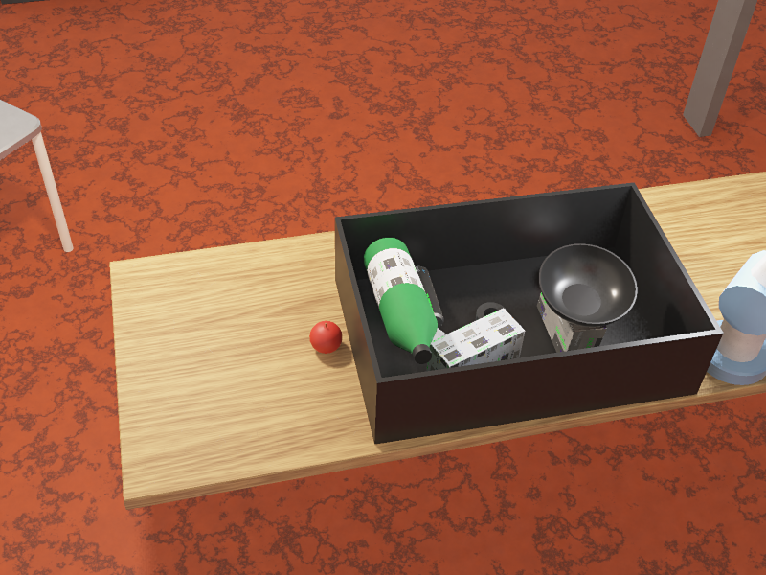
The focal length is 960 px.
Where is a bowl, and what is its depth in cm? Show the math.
Pixel: (587, 285)
Edge pixels: (553, 252), (620, 318)
Size in pixels = sqrt((620 - 553)**2 + (318 - 252)**2) = 94 px
Actual size ~ 17.0 cm
Distance = focal length * actual size / size in pixels = 960 * 17.0 / 94 = 173.6 cm
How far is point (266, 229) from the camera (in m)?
2.96
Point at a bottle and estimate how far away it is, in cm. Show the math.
Pixel: (401, 297)
Edge pixels: (379, 309), (425, 293)
Size in pixels = sqrt((425 - 379)**2 + (309 - 293)**2) = 49 px
Actual size ~ 8.6 cm
Distance = focal length * actual size / size in pixels = 960 * 8.6 / 49 = 168.5 cm
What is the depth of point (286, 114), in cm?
336.9
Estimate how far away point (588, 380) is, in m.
1.65
